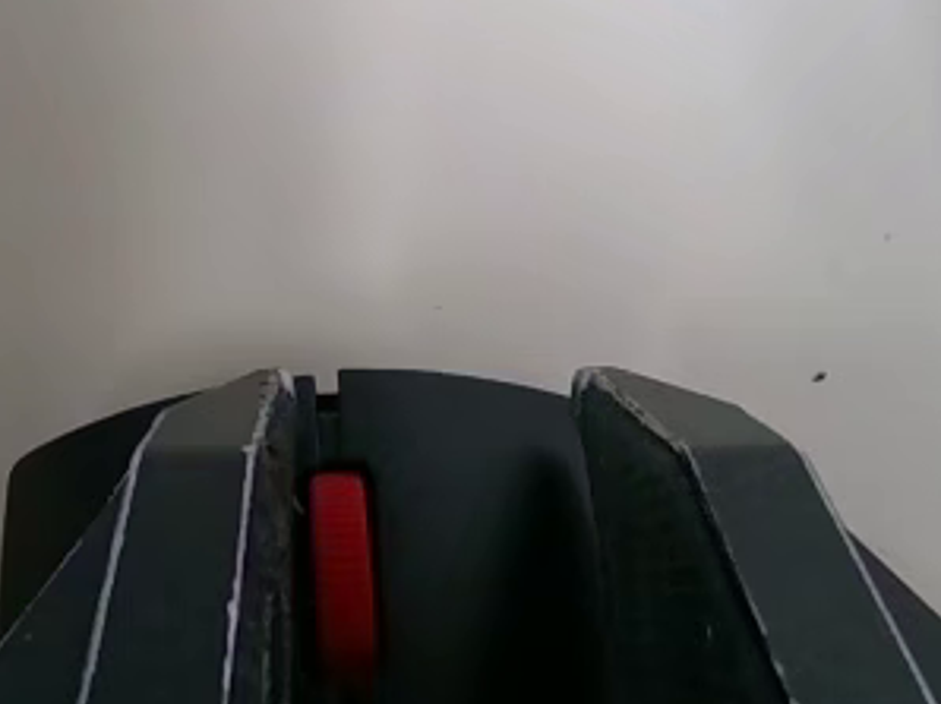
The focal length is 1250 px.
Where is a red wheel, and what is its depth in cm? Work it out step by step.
Location: (339, 563)
Edge pixels: (337, 470), (347, 679)
Size in pixels = sqrt((347 - 337)^2 + (679 - 470)^2) = 209 px
Physical size ≈ 1.6 cm
Depth = focal length * physical size / size in pixels = 1250 * 1.6 / 209 = 9.6 cm
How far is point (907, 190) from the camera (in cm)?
12.6
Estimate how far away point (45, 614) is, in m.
0.07
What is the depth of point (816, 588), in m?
0.07
